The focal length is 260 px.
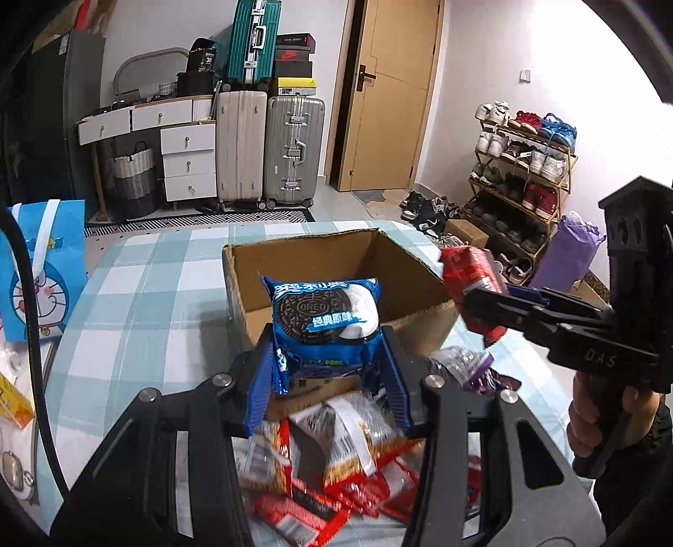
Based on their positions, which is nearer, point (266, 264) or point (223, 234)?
point (266, 264)

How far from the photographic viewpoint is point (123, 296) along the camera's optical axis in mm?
293

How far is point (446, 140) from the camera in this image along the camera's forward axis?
195.7cm

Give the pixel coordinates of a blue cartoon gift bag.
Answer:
(42,269)

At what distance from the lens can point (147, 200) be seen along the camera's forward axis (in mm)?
1352

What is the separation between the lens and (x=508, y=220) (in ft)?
4.316

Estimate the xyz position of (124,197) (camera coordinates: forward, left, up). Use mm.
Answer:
(1248, 1331, 426)

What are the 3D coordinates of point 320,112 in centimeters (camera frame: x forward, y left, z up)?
(135.1, 5.3, 89.7)

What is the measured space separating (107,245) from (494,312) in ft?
5.530

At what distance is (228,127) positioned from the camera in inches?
49.58

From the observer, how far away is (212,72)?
1.094 m

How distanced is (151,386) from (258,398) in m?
0.224

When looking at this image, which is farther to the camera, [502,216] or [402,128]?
[402,128]

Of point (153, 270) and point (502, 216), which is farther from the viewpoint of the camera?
point (502, 216)

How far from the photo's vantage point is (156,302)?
0.300 meters

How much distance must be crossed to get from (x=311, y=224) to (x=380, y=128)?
5.743 feet

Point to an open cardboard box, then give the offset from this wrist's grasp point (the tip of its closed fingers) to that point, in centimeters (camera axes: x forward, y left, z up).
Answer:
(295, 259), offset (16.7, 3.9, 4.0)

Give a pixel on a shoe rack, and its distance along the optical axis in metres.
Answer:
(522, 168), 1.061 metres

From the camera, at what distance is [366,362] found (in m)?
0.102

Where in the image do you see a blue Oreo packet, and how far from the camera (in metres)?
[326, 314], 0.107 metres

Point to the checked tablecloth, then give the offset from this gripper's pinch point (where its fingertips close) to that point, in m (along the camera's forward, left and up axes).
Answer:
(139, 320), offset (0.138, 0.251, -0.040)

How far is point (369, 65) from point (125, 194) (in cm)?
193.7
